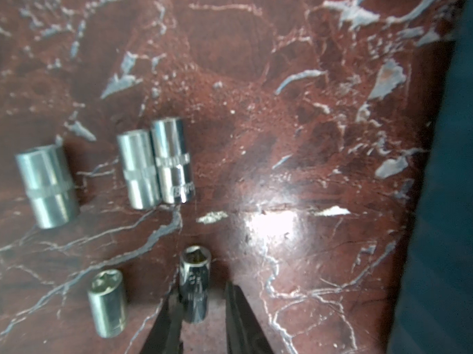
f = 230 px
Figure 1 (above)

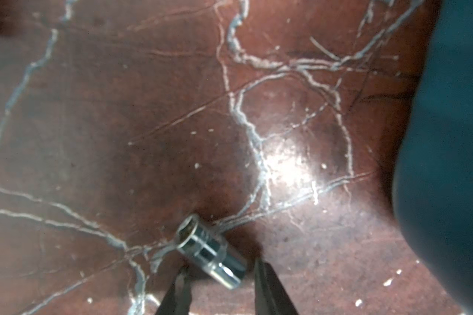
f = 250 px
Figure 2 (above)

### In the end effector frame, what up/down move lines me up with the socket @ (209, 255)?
up 0.6 inches

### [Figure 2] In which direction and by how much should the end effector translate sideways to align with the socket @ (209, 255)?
left 0.2 inches

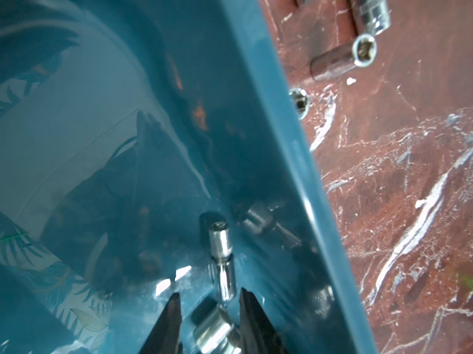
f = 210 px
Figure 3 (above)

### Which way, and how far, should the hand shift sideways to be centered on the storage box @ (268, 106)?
right 0.4 inches

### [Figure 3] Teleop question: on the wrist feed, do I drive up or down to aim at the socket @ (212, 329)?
down

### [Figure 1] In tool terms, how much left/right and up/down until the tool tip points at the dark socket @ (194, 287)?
left 0.2 inches, then up 0.4 inches

